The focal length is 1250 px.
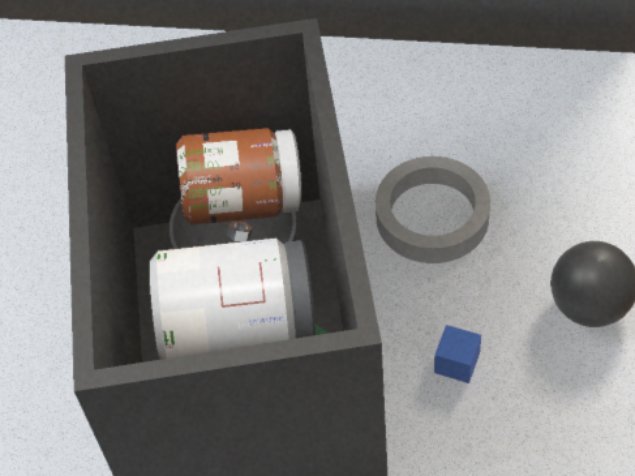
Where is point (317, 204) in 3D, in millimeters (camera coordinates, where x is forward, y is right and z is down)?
(1145, 0, -31)

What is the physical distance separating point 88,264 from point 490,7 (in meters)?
0.572

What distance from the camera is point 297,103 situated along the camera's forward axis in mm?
1037

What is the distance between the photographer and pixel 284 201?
1005 mm

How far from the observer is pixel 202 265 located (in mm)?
896

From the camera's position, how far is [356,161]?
1175mm

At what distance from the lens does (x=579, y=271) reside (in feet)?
3.308

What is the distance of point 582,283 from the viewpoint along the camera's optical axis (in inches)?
39.59

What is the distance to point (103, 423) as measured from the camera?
33.05 inches

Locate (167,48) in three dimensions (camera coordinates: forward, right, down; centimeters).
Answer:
(97.1, -11.7, -14.7)

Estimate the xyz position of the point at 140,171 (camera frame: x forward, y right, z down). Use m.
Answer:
(1.080, -0.154, -0.058)

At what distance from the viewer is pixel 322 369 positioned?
0.823 metres

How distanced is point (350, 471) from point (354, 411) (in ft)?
0.317

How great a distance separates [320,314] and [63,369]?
0.224 m

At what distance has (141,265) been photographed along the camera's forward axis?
3.670 ft

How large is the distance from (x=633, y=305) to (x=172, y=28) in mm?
591
